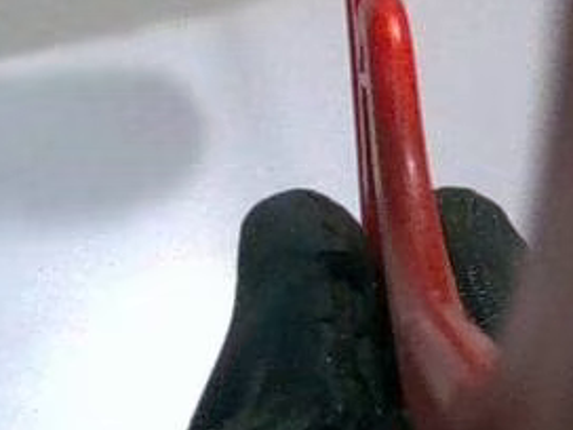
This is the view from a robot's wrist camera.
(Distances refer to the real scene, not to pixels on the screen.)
Question: Tell me how far it is between the spot at pixel (192, 89) and the spot at pixel (266, 60). Round it.
Answer: Approx. 2 in.

Question: whether the spot at pixel (53, 256) is farther from the viewer than the spot at pixel (266, 60)
Answer yes or no.
Answer: No.

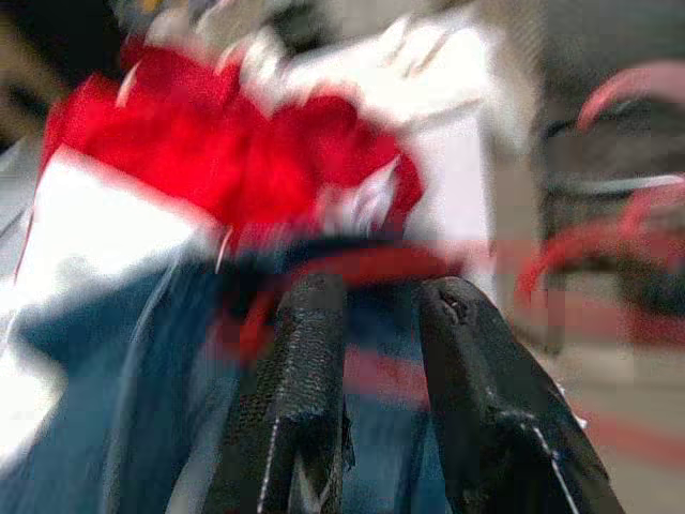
Question: Tell me how far it is between the spot at pixel (446, 134) and the spot at pixel (322, 139). Round it.
Answer: Approx. 5 in.

Question: whether the spot at pixel (451, 282) is farther from the viewer than the spot at pixel (308, 420)
Answer yes or no.
Answer: Yes.

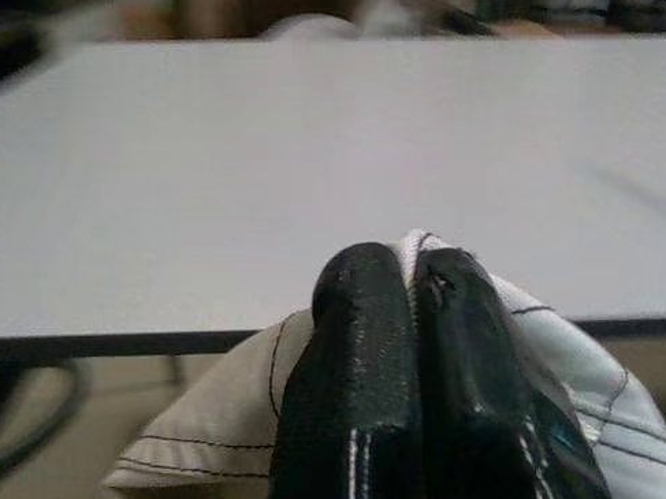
Question: Tell me how far it is between the spot at pixel (595, 179) and the spot at pixel (657, 239). Round it.
Answer: Approx. 3 in.

Question: whether the spot at pixel (390, 257) is farther from the viewer than the spot at pixel (595, 179)
Answer yes or no.
Answer: No.

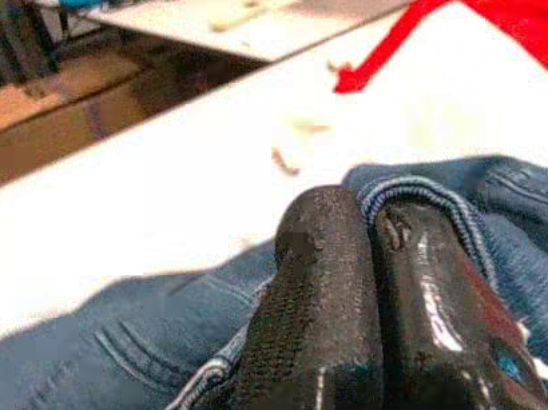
Question: Tell me how far it is between the spot at pixel (364, 211) and the spot at pixel (131, 219). Round it.
Answer: Approx. 18 in.

Question: whether the spot at pixel (297, 100) is farther from the viewer than the spot at pixel (467, 68)
Answer yes or no.
Answer: Yes.

